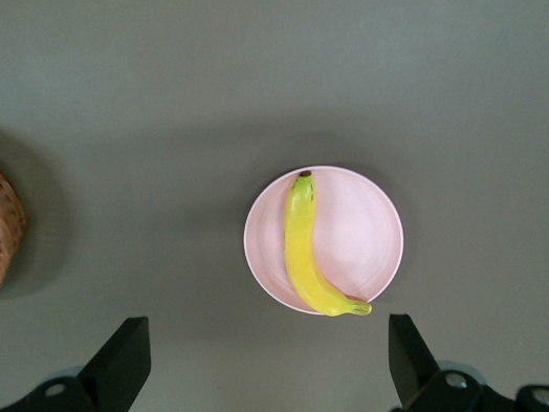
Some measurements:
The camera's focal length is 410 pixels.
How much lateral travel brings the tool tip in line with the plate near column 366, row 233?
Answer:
10.3 centimetres to the right
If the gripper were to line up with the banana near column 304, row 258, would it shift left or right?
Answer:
right
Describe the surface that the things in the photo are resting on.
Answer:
A plain, smooth grey surface
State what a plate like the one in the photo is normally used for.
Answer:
It is normally used for holding or serving food.
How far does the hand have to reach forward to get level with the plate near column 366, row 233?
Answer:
34.4 centimetres
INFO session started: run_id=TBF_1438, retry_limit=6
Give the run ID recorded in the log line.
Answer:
TBF_1438
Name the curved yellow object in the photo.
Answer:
It is a banana.
